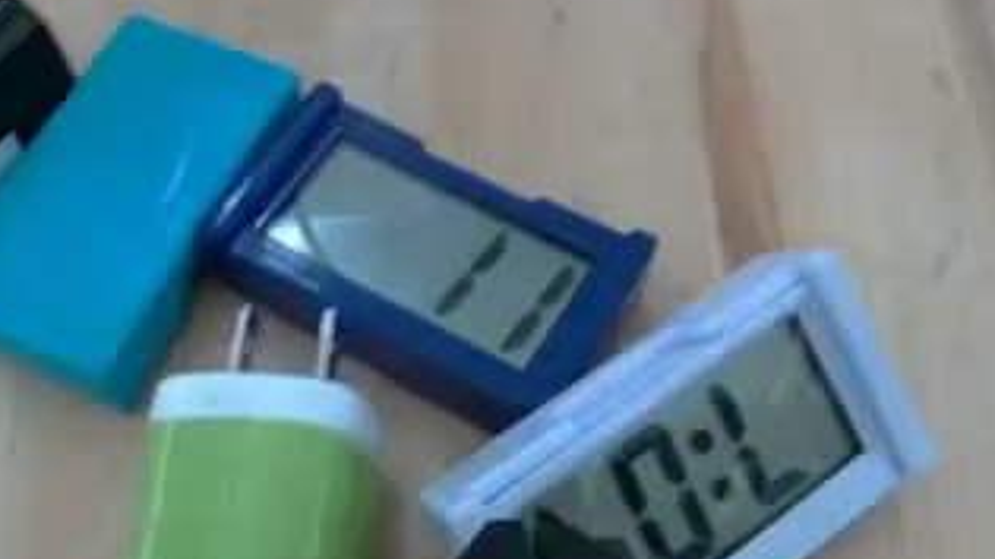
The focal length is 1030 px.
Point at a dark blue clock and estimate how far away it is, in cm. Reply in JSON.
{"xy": [421, 273], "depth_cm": 15.8}
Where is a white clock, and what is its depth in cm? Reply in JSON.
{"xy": [705, 459], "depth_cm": 13.7}
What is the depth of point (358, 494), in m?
0.14
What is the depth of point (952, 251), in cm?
17.2
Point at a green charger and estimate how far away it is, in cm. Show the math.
Location: (251, 525)
Edge pixels: (146, 480), (378, 506)
Size in pixels = √((378 - 146)² + (506 - 480)²) = 233 px
Real size ≈ 3.0 cm
Distance from the camera = focal length · real size / size in pixels = 1030 · 3.0 / 233 = 13.3 cm
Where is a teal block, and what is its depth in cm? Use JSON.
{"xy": [108, 210], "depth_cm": 16.3}
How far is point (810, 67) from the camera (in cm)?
19.0
